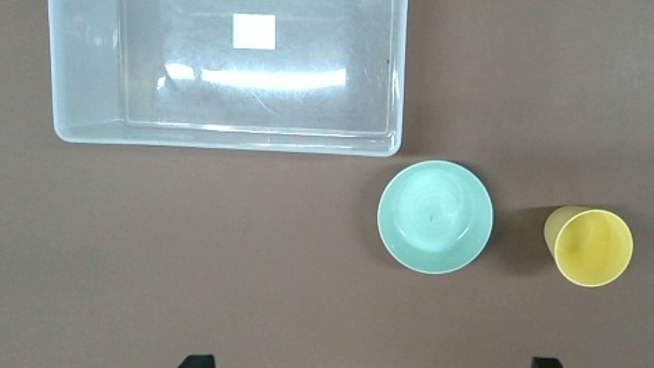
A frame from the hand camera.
Please state which is smaller in reality, the mint-green bowl at pixel x=434, y=208 or the small white label.
small white label
in the photo, does the mint-green bowl at pixel x=434, y=208 have to go down or up to get to the small white label?
up
If the robot picked up the small white label, which horizontal direction would it need to carry it to reach the mint-green bowl at pixel x=434, y=208?
right
Imagine someone sliding the small white label over to the yellow cup. Right or left, in the image?
right
